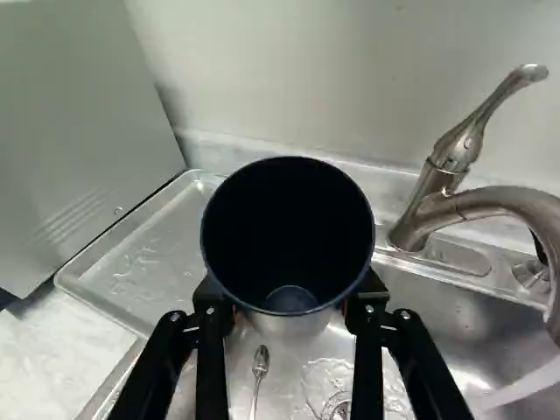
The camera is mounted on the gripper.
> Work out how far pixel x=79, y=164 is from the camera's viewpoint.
Estimated at 294 mm.
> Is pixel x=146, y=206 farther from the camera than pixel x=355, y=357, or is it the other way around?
Pixel x=146, y=206 is the farther one.
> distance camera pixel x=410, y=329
About 110 mm from the camera.
